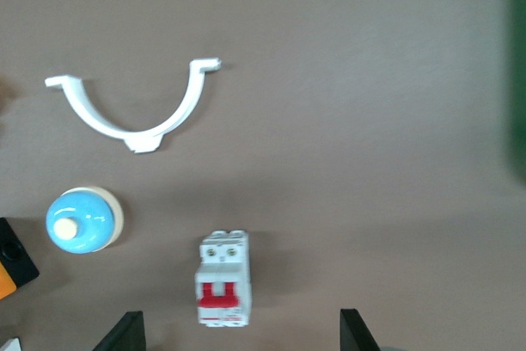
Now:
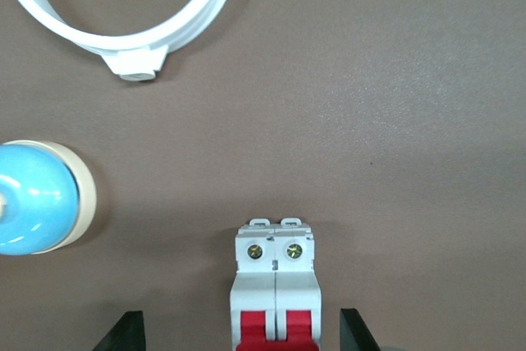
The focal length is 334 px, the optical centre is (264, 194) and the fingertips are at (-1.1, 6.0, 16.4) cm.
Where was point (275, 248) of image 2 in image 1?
[222, 250]
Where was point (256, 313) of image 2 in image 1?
[209, 283]
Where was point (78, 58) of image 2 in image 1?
[111, 140]
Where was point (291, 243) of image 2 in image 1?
[230, 248]
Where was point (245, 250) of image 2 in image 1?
[206, 251]
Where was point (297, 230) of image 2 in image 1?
[235, 239]
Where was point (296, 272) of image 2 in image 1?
[233, 262]
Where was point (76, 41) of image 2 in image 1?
[109, 134]
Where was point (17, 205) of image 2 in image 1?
[83, 227]
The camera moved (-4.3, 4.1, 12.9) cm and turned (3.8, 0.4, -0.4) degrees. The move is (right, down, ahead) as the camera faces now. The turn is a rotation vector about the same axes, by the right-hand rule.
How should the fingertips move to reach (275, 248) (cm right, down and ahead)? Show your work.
Match in image 1: (222, 250)
Lens distortion: small
Without the rotation = (222, 250) rotated by (-3.8, -0.4, 0.4) degrees = (219, 273)
Shift in x = 219 − 275 = -56 px
Pixels from centre = 219 − 264 = -45 px
Depth = (focal length × move right − pixels from centre × move ahead) ÷ shift = (334 × (-4.3) − (-45) × 12.9) ÷ (-56) = (-1436.2 − (-580.5)) ÷ (-56) = -855.7 ÷ (-56) = 15.3 cm
Right of the camera = (x − centre x) × depth ÷ focal length = (275 − 264) × 15.3 ÷ 334 = 0.5 cm
Down from the camera = (y − centre y) × depth ÷ focal length = (248 − 194) × 15.3 ÷ 334 = 2.5 cm
From the fingertips = (right, down, depth) − fingertips = (0.5, 2.5, 15.3) − (-1.1, 6.0, 16.4) = (1.6, -3.5, -1.1) cm
Is that point where the fingertips would close? no
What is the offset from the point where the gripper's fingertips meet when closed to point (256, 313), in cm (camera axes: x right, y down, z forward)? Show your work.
Match in image 1: (209, 283)
Lens distortion: small
Without the rotation = (209, 283) rotated by (-3.8, -0.4, 0.4) degrees = (205, 307)
Shift in x = 205 − 256 = -51 px
Pixels from centre = 205 − 264 = -59 px
Depth = (focal length × move right − pixels from centre × move ahead) ÷ shift = (334 × (-4.3) − (-59) × 12.9) ÷ (-51) = (-1436.2 − (-761.1)) ÷ (-51) = -675.1 ÷ (-51) = 13.2 cm
Right of the camera = (x − centre x) × depth ÷ focal length = (256 − 264) × 13.2 ÷ 334 = -0.3 cm
Down from the camera = (y − centre y) × depth ÷ focal length = (313 − 194) × 13.2 ÷ 334 = 4.7 cm
From the fingertips = (right, down, depth) − fingertips = (-0.3, 4.7, 13.2) − (-1.1, 6.0, 16.4) = (0.8, -1.3, -3.2) cm
Is that point where the fingertips would close? maybe
